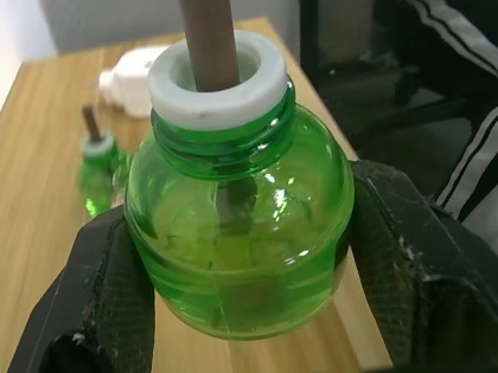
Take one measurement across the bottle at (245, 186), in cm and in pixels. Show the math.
Physical size ≈ 4.0 cm
Edges: (131, 168), (353, 203)
Size in pixels = √((353 - 131)² + (203 - 168)²) = 225 px
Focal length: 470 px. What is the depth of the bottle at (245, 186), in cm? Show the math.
Distance = focal length × physical size / size in pixels = 470 × 4.0 / 225 = 8.4 cm
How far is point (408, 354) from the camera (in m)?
0.070
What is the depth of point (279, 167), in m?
0.077
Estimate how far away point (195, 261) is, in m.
0.079
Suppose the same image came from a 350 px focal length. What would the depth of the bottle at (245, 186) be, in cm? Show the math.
Distance = focal length × physical size / size in pixels = 350 × 4.0 / 225 = 6.2 cm
